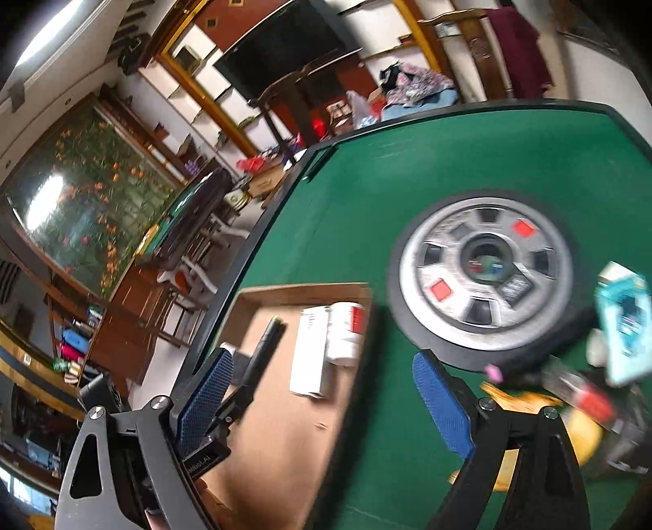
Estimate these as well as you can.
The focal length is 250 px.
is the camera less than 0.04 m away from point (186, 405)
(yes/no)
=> no
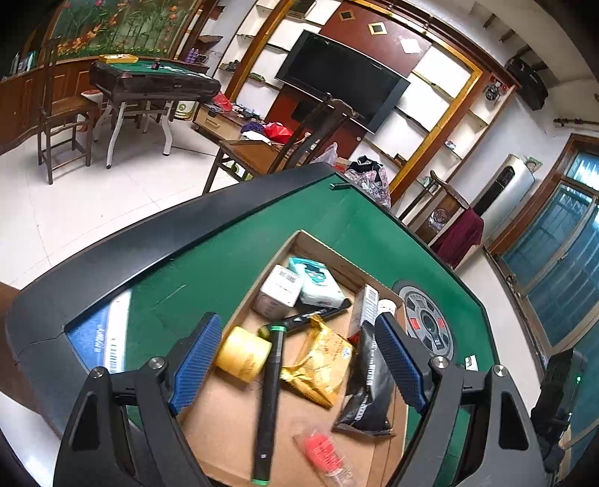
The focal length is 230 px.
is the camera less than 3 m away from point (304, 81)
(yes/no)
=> yes
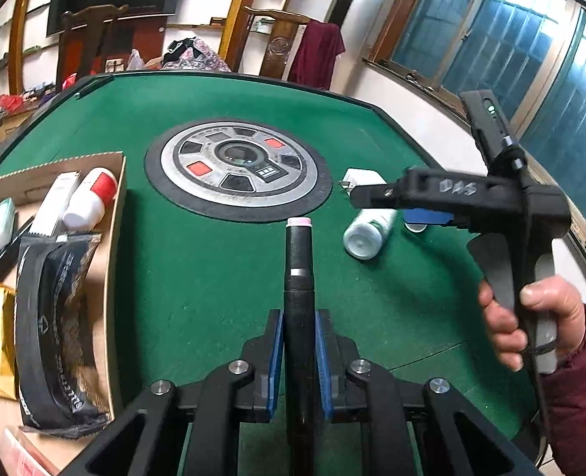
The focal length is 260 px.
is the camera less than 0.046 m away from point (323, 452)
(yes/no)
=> no
